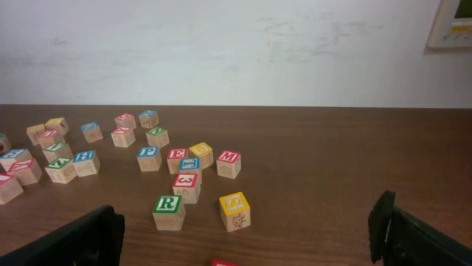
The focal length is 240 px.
lateral correction for the red-lettered block at (25, 169) = Left
range to the yellow block at (234, 204) from gripper tips = 20.4 cm
